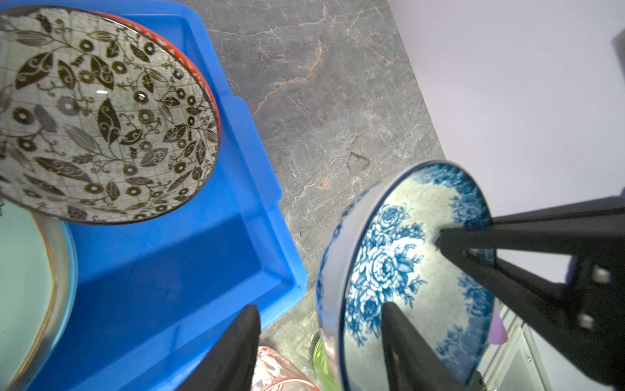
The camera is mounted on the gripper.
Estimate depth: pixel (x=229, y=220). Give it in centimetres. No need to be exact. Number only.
25
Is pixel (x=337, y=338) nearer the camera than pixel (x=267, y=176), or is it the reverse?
pixel (x=337, y=338)
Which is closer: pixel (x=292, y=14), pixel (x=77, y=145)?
pixel (x=77, y=145)
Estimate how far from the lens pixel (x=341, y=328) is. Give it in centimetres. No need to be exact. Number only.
7
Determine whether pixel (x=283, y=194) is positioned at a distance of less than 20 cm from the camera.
no
